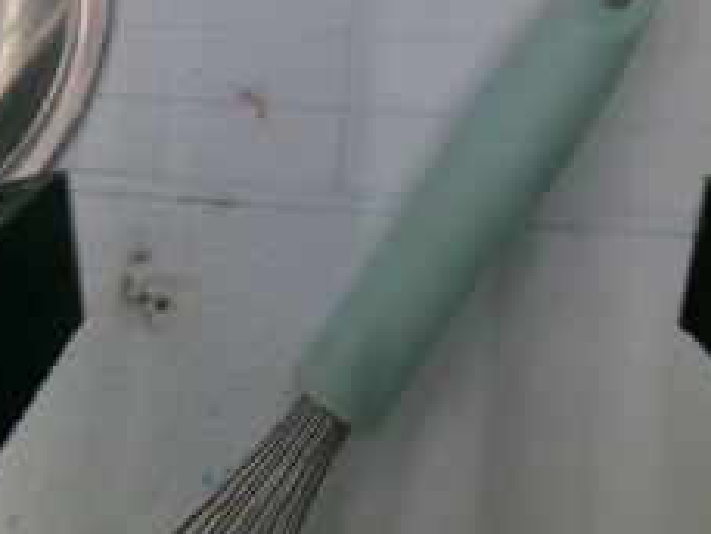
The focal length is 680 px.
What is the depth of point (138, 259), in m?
0.172
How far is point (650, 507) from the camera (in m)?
0.148
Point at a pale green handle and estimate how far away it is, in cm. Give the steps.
Pixel: (535, 110)
Edges: (449, 143), (537, 202)
Size in the image = sqrt((537 - 449)^2 + (202 - 143)^2) = 106 px
Actual size: about 2.2 cm
Distance = focal length * actual size / size in the image = 680 * 2.2 / 106 = 14.1 cm
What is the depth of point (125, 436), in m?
0.167
